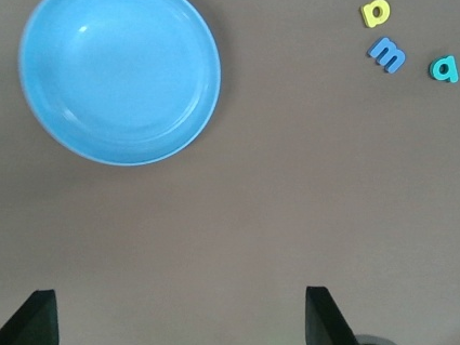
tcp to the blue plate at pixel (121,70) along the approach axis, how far About 28.4 cm.
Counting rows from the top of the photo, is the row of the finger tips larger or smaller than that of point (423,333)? Smaller.
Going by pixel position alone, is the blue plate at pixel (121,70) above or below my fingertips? Above.
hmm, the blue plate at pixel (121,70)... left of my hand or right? Left.
